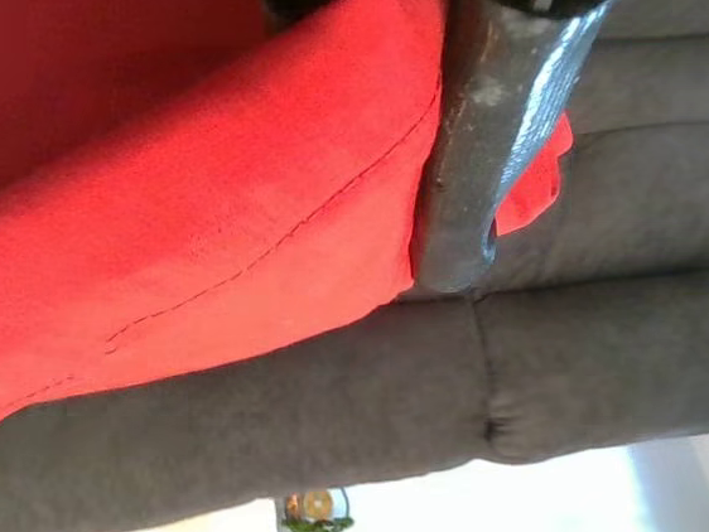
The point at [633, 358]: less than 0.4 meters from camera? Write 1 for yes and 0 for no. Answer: 0
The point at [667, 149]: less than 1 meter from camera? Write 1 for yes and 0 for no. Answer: 1
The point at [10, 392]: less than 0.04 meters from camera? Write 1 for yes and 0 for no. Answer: 0
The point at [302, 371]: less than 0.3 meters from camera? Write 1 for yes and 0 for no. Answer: 0
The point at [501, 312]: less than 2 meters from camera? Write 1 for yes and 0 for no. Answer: 1
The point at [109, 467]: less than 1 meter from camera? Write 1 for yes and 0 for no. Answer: 1
